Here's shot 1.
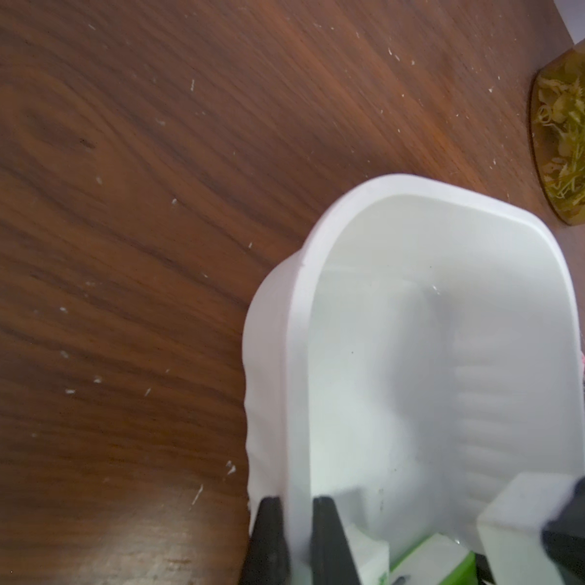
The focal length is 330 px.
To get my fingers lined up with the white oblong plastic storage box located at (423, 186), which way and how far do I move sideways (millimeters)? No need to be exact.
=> Right: 40 mm.
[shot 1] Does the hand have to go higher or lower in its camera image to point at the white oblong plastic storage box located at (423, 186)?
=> Up.
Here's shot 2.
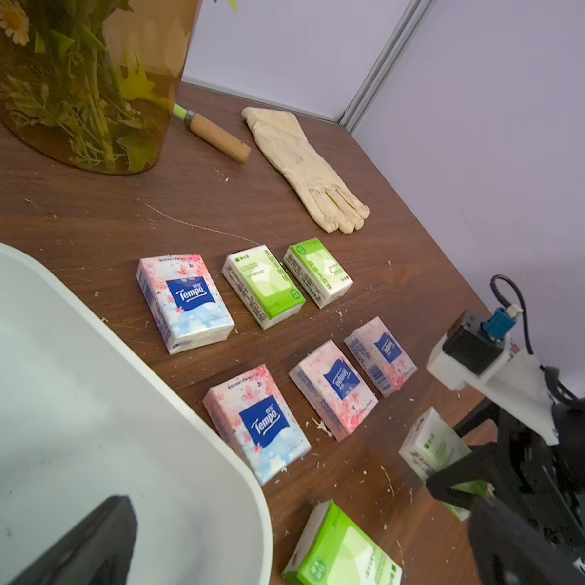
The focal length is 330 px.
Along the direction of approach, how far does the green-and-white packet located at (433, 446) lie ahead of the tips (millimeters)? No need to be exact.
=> 143 mm.
